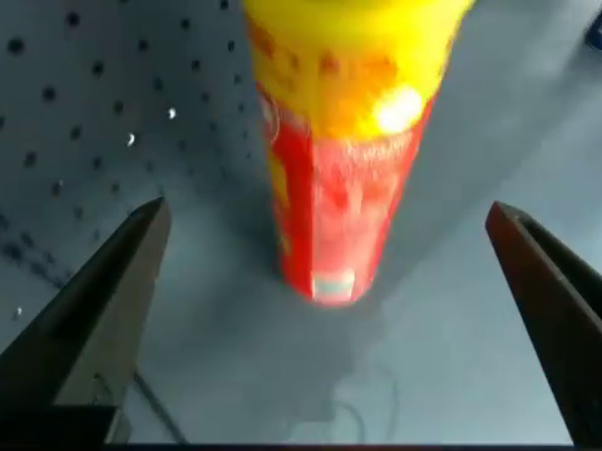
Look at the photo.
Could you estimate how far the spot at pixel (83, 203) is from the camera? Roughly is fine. Around 246mm.
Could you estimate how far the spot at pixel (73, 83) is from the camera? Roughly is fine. 200mm from the camera.
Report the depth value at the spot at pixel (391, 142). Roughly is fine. Estimated at 155mm.
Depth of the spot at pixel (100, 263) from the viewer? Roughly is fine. The depth is 94mm.
